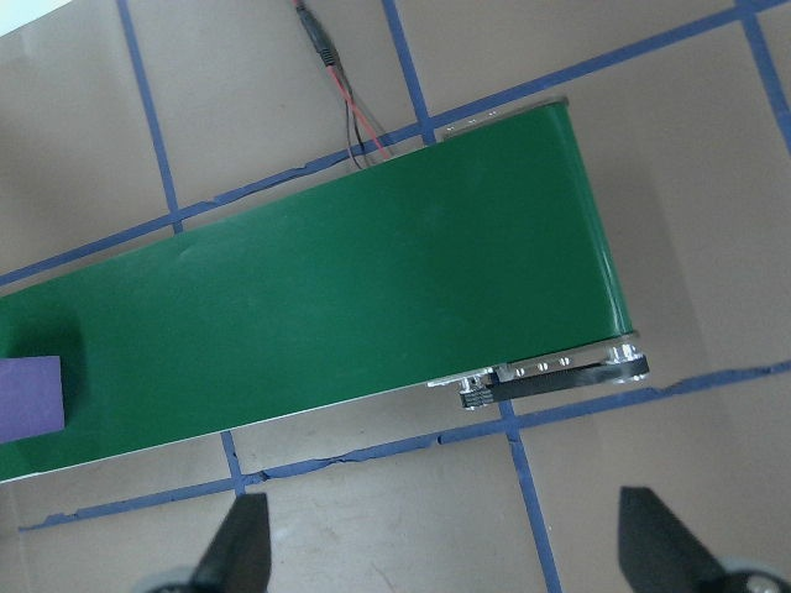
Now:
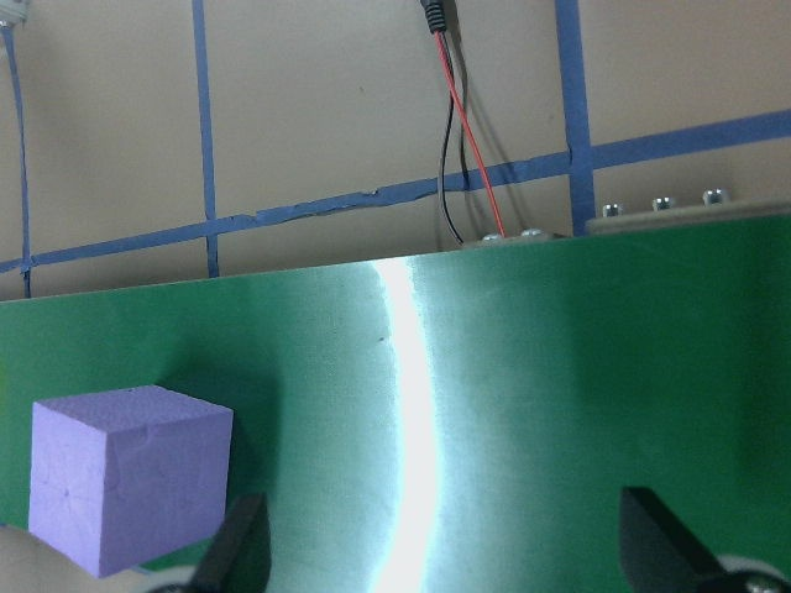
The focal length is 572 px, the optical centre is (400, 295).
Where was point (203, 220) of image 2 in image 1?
[167, 213]
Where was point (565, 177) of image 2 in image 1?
[419, 136]
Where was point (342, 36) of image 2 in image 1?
[262, 75]
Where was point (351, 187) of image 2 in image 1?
[286, 166]
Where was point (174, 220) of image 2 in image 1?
[139, 220]
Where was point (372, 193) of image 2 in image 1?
[302, 167]
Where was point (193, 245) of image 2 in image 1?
[161, 232]
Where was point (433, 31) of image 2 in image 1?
[327, 65]
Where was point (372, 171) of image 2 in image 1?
[299, 153]
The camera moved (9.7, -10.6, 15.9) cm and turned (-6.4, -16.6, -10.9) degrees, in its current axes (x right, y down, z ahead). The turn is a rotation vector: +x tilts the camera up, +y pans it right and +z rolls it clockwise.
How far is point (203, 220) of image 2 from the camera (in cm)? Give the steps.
In image 1: (167, 213)
Lens distortion: small
With the camera's turn undone = (167, 213) rotated by (6.4, 16.6, 10.9) degrees = (364, 128)
Disparity in x = 364 - 203 = 161 px
Pixels from centre = 364 - 400 = -36 px
Depth = (focal length * move right - pixels from centre * move ahead) / disparity = (572 * 9.7 - (-36) * 15.9) / 161 = (5548.4 - (-572.4)) / 161 = 6120.8 / 161 = 38.0 cm
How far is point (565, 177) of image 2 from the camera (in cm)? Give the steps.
In image 1: (419, 136)
Lens distortion: small
With the camera's turn undone = (419, 136) rotated by (6.4, 16.6, 10.9) degrees = (635, 76)
Disparity in y = 76 - 177 = -101 px
Pixels from centre = 76 - 295 = -219 px
Depth = (focal length * move down - pixels from centre * move ahead) / disparity = (572 * (-10.6) - (-219) * 15.9) / (-101) = (-6063.2 - (-3482.1)) / (-101) = -2581.1 / (-101) = 25.6 cm
